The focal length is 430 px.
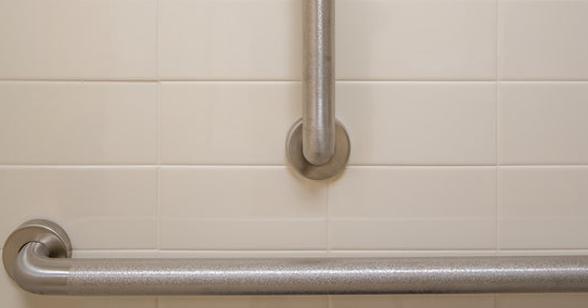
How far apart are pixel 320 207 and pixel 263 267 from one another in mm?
117

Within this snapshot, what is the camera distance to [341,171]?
58 cm

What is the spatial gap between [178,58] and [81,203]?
0.23 m

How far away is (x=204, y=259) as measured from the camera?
530 millimetres

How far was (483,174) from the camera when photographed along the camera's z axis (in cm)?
58

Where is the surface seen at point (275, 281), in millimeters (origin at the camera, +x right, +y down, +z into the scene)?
(-22, 148, 507)

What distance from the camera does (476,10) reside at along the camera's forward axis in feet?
1.88

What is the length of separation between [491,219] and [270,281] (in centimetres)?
31

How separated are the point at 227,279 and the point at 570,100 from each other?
0.50 meters

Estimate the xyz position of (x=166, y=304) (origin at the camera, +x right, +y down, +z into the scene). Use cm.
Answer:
(-17, 20, 59)

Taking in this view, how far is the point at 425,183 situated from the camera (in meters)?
0.58

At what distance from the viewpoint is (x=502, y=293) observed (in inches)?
21.4

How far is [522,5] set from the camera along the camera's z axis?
57 cm

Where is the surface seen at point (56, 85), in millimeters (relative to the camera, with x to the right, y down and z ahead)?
(-314, -91, 583)

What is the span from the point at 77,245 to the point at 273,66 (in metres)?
0.36

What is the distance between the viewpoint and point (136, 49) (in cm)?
58

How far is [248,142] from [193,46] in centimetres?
15

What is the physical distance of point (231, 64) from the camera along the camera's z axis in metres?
0.58
